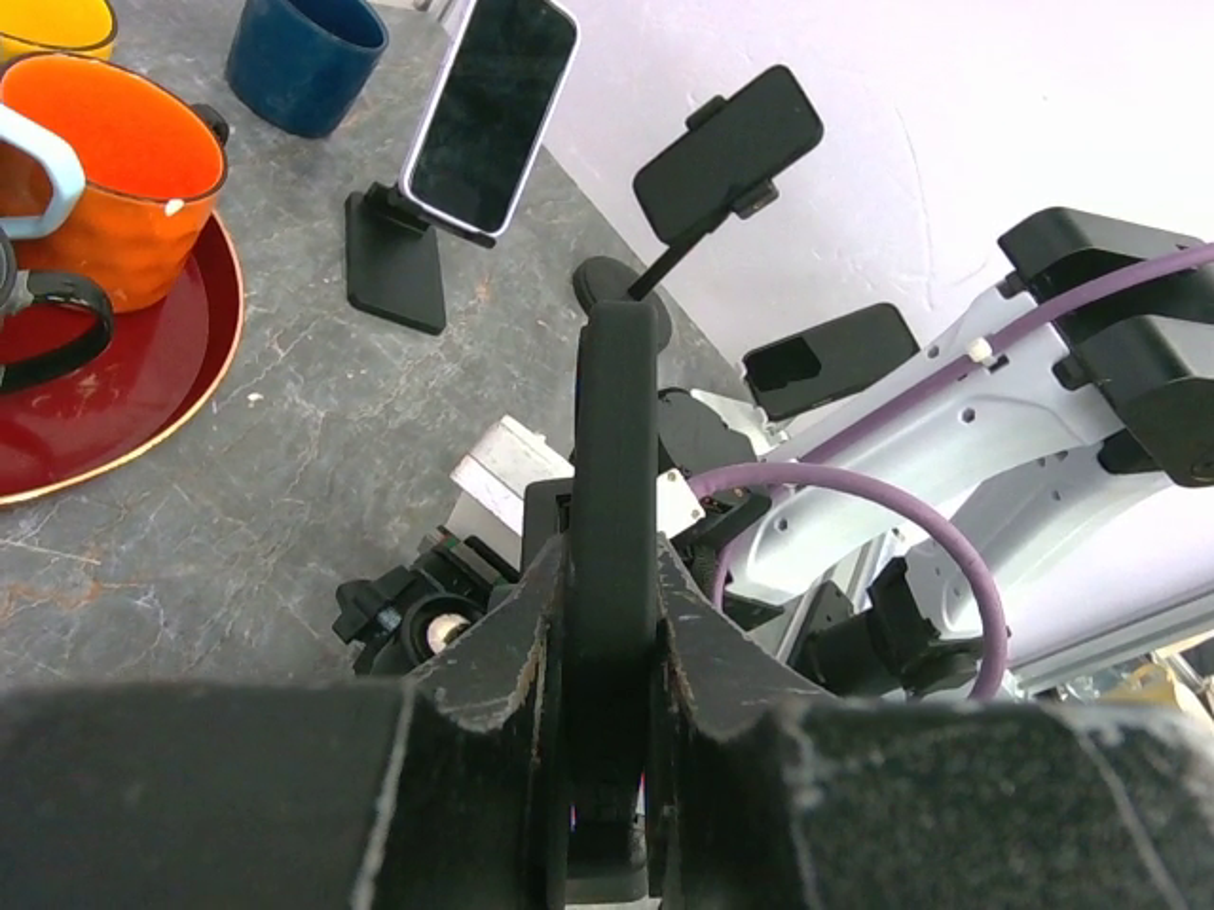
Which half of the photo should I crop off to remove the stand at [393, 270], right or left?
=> left
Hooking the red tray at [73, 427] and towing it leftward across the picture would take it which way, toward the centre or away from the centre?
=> away from the centre
